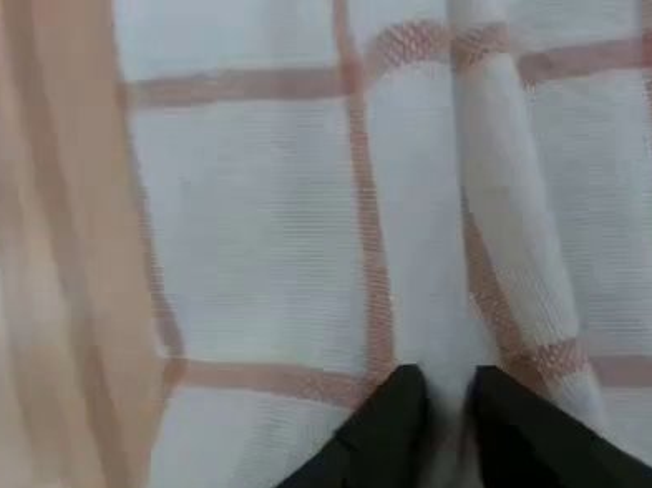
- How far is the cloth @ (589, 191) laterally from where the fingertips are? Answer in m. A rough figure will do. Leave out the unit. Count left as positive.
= -0.03
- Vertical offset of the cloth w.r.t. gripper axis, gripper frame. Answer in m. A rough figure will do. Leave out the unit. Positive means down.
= -0.04
